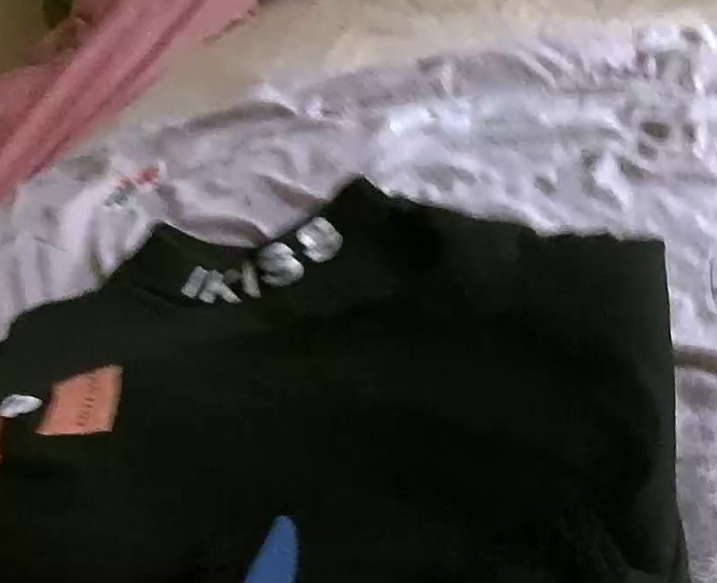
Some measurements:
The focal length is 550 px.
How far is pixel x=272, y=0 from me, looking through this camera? Around 126.5 centimetres.
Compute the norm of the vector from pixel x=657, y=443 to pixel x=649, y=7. Around 67.1 centimetres.
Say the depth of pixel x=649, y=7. Around 57.1 centimetres.
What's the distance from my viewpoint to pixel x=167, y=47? Around 99.0 centimetres.
